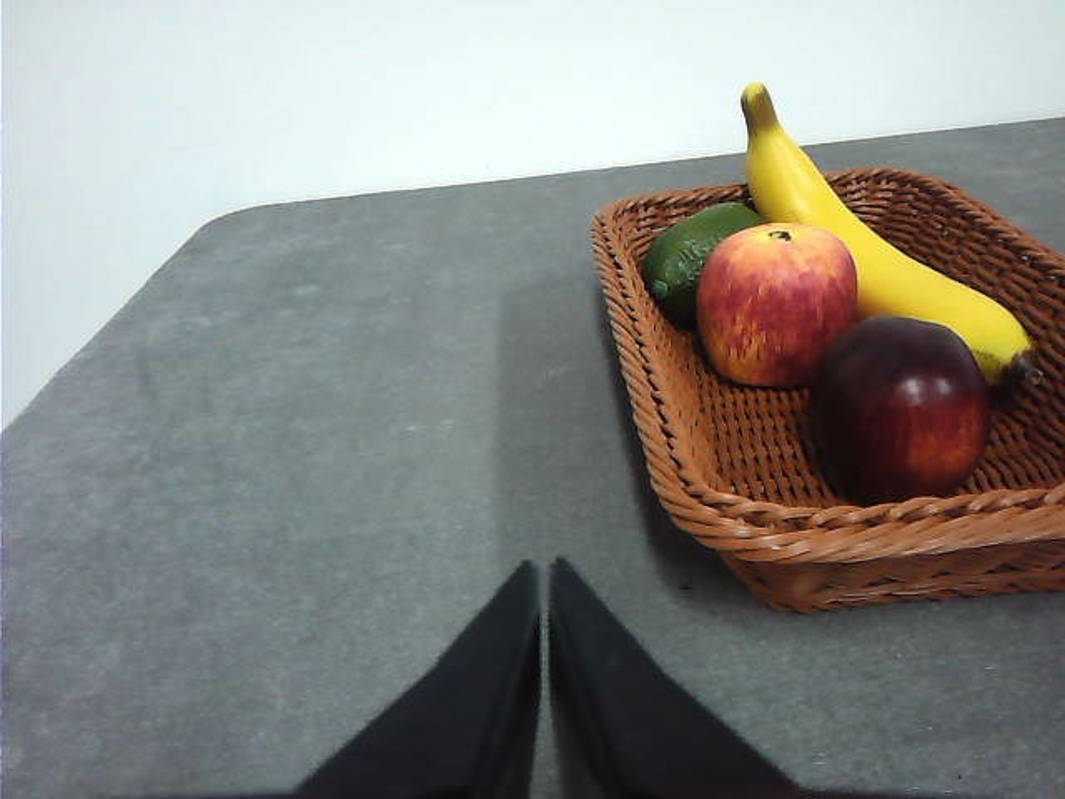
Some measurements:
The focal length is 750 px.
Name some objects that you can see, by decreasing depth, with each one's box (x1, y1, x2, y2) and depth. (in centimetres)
yellow banana: [741, 83, 1037, 385], 39.4 cm
green avocado: [641, 201, 765, 328], 38.3 cm
brown wicker basket: [591, 168, 1065, 611], 30.8 cm
dark red plum: [810, 316, 990, 504], 25.1 cm

